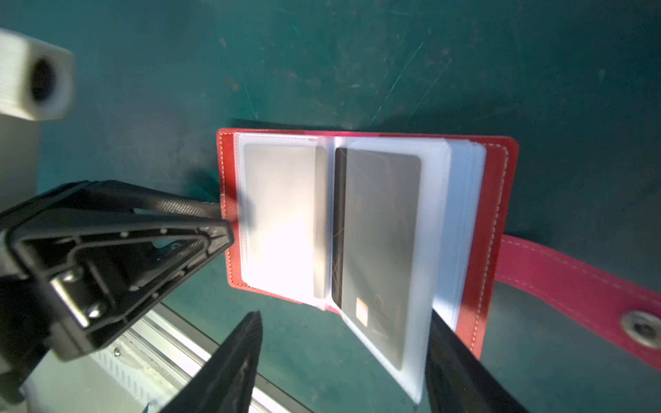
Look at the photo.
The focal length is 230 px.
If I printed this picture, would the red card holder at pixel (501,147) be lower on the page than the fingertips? no
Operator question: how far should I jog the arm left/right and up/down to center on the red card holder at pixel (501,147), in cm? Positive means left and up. -7, +6
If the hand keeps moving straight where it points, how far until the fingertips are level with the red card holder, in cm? 3
